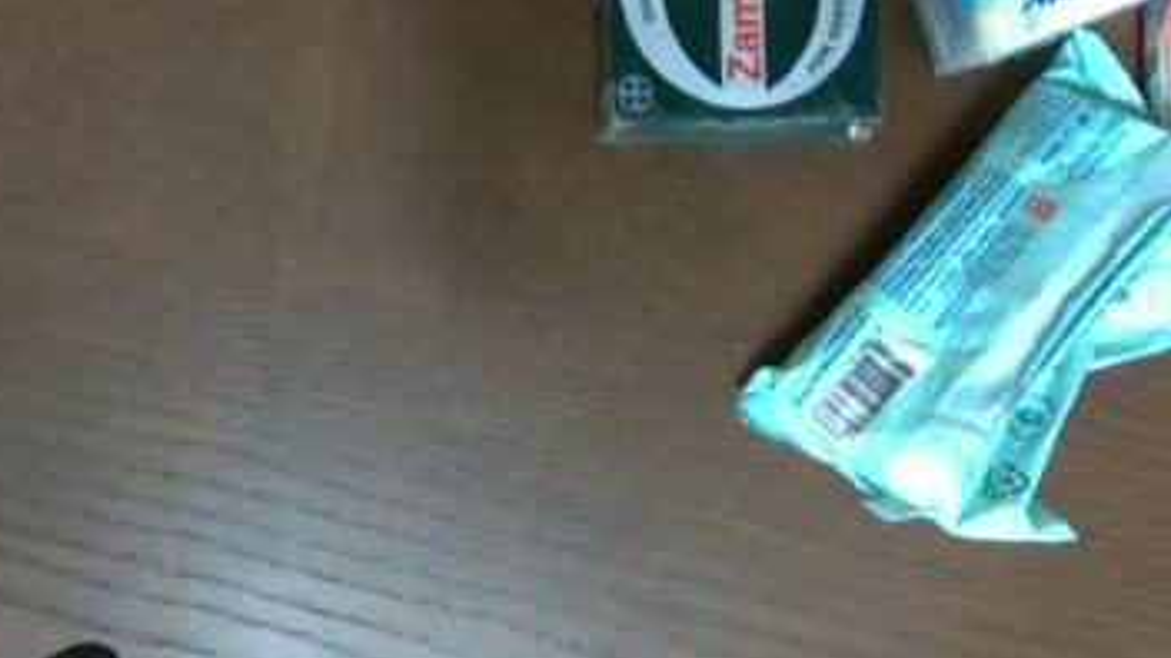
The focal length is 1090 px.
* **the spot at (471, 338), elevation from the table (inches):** 0
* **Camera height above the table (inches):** 10
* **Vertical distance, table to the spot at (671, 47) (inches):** 1
